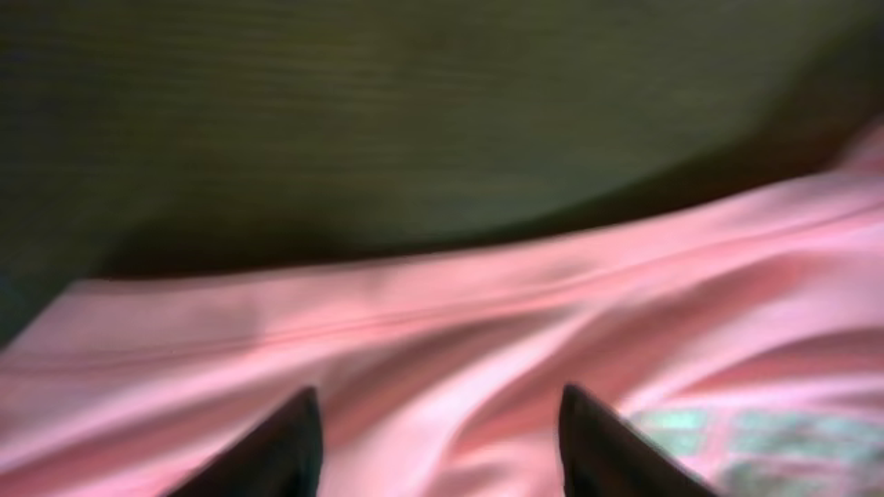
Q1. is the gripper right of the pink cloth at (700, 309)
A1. no

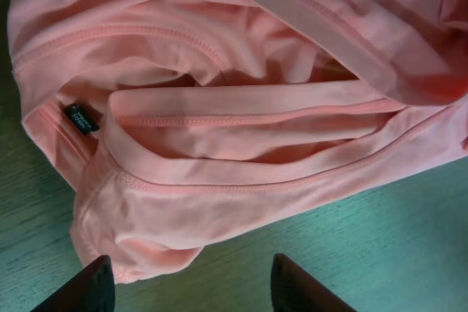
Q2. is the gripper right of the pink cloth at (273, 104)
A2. no

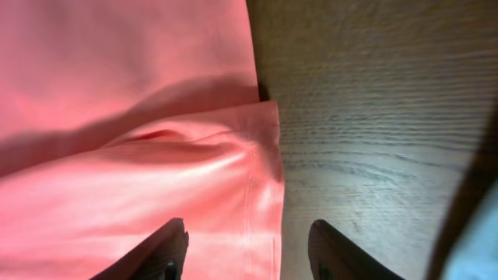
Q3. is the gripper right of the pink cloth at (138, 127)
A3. yes

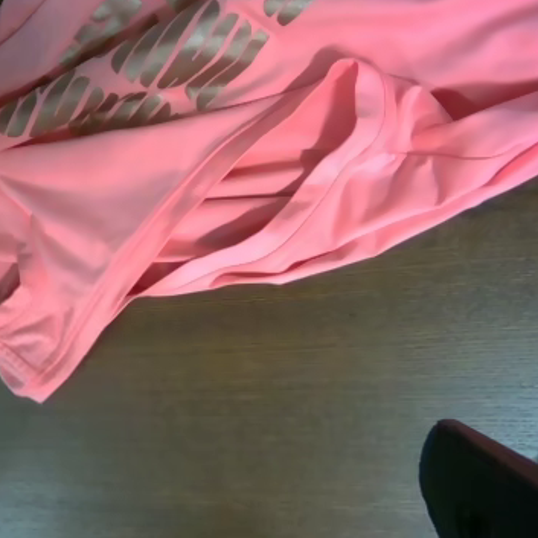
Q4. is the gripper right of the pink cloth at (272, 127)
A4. no

